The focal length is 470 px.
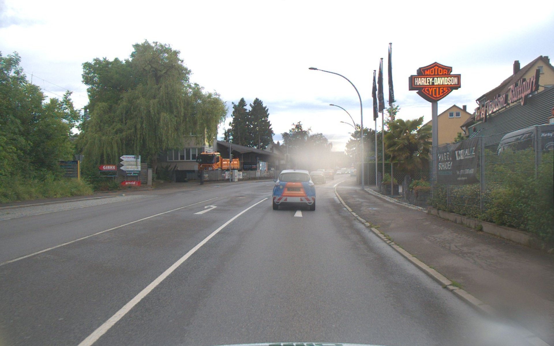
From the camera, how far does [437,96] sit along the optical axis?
17.8 metres

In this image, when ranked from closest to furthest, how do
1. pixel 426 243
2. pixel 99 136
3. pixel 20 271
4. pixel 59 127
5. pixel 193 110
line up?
pixel 20 271
pixel 426 243
pixel 59 127
pixel 99 136
pixel 193 110

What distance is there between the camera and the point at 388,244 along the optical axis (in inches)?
379

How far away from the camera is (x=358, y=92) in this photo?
34.2m

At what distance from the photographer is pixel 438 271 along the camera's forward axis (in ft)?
22.4

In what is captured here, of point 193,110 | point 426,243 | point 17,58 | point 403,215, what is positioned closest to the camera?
point 426,243

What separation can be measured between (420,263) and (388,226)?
431 cm

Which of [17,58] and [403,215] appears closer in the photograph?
[403,215]

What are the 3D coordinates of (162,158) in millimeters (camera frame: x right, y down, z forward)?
(-16436, -1520, 64391)

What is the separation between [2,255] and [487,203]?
32.5ft

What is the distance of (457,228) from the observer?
36.1ft

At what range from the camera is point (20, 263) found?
716cm

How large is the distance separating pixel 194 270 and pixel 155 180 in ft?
155

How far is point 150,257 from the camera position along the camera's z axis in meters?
7.74

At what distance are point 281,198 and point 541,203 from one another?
10.4m

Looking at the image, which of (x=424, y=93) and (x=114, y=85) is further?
(x=114, y=85)

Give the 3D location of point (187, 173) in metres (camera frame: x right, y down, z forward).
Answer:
(-12.95, 0.41, 63.93)

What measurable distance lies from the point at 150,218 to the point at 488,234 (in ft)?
29.9

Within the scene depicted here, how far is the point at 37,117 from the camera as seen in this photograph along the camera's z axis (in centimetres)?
2809

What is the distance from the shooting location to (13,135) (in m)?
22.6

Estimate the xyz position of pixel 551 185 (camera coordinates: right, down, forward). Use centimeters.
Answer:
(442, 24, 763)

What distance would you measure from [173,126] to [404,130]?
1079 inches

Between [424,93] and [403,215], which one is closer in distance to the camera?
[403,215]
